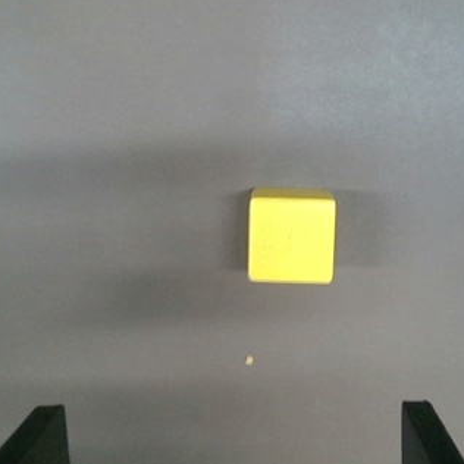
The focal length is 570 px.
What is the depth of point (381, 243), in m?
0.368
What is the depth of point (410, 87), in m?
0.351
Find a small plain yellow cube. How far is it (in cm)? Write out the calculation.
Pixel: (290, 219)
Endpoints: (250, 234), (333, 237)
Size in the image = √((333 − 250)² + (237 − 234)²) = 83 px
Real size ≈ 4.7 cm
Depth = focal length × real size / size in the image = 570 × 4.7 / 83 = 32.3 cm
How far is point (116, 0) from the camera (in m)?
0.351
